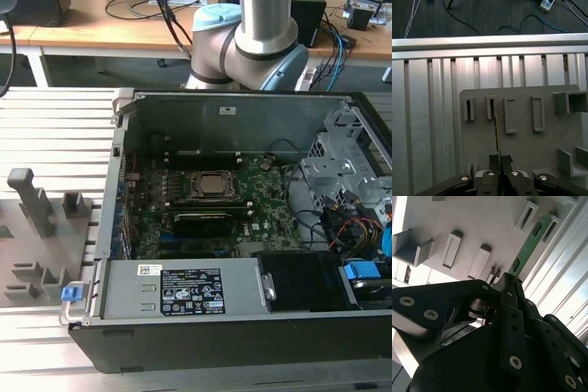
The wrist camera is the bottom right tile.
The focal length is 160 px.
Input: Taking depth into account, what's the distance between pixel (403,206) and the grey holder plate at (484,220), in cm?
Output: Close to 12.0 cm.
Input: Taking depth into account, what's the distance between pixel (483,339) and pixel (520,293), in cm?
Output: Close to 7.3 cm.
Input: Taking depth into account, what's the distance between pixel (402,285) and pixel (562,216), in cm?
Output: Close to 29.9 cm.
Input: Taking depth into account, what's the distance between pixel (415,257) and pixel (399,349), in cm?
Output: Close to 18.5 cm.
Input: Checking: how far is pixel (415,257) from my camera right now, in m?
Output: Pixel (415,257) sits about 0.230 m away.
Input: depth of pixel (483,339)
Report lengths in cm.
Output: Close to 7.9 cm.
